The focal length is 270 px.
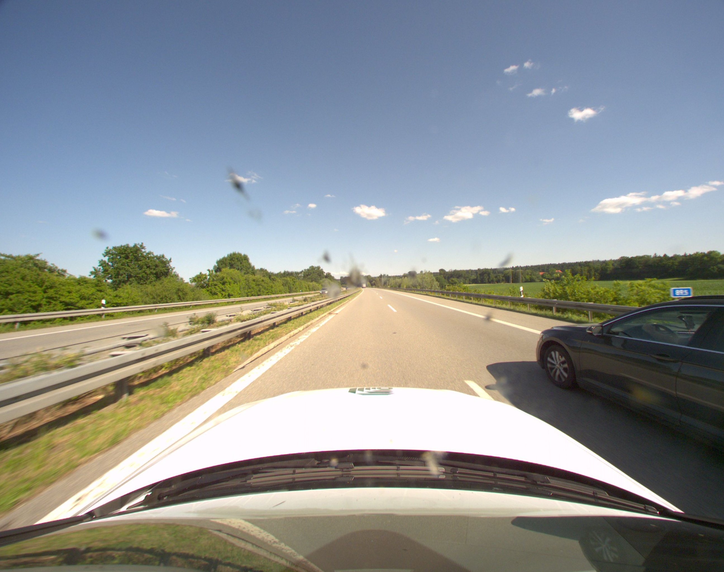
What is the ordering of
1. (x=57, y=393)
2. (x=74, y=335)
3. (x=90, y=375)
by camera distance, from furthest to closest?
1. (x=74, y=335)
2. (x=90, y=375)
3. (x=57, y=393)

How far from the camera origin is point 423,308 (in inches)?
688

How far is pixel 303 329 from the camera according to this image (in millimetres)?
9949

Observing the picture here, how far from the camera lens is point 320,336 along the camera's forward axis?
8440mm

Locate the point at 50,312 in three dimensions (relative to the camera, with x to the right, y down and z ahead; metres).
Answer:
(-18.80, 1.67, 16.08)

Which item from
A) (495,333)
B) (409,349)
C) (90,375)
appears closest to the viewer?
(90,375)

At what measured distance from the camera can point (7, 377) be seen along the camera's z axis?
277 cm

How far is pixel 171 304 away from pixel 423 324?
70.4 ft

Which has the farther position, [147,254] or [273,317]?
[147,254]

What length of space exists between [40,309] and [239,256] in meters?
53.6

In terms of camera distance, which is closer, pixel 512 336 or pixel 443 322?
pixel 512 336

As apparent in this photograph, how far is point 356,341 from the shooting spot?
296 inches

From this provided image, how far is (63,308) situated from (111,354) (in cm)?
1981

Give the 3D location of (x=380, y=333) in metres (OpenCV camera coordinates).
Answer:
(0.45, 1.55, 8.72)

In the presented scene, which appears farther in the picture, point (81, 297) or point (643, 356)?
point (81, 297)

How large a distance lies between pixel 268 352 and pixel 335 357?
1918 mm

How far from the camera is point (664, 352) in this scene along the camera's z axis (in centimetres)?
266

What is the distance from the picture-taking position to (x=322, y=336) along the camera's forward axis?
836 centimetres

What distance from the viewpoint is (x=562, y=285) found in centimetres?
1658

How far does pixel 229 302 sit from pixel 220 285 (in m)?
2.49

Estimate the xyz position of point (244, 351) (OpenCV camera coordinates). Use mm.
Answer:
(-2827, 1540, 6268)

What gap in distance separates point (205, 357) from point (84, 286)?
20.8 metres

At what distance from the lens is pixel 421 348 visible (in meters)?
6.58
